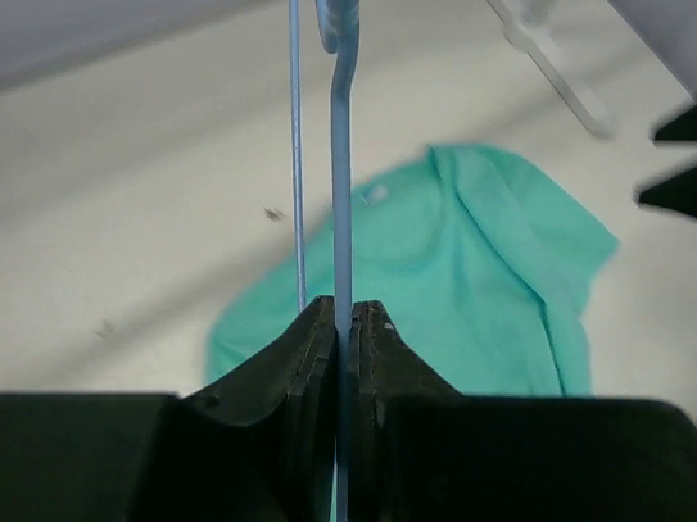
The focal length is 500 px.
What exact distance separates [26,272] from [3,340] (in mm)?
66

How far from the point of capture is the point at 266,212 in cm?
54.3

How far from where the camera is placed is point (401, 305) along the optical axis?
529 millimetres

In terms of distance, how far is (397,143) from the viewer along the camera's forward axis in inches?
23.47

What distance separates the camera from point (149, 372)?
1.555ft

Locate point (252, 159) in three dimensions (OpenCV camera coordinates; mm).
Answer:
(-107, -113, 561)

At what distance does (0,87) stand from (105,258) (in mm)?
235

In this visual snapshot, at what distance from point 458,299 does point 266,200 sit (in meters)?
0.23

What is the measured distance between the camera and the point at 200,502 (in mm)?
48

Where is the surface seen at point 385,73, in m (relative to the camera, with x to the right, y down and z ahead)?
(0.047, -0.237, 0.627)

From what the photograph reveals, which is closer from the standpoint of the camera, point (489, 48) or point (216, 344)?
point (216, 344)

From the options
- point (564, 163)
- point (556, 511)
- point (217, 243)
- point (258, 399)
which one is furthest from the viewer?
point (564, 163)

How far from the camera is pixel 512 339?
49.6 centimetres

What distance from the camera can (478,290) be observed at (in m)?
0.53

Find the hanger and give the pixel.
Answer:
[342,191]

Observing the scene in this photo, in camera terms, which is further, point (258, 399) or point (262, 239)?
point (262, 239)

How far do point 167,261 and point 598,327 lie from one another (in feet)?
1.55

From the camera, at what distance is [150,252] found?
20.12 inches
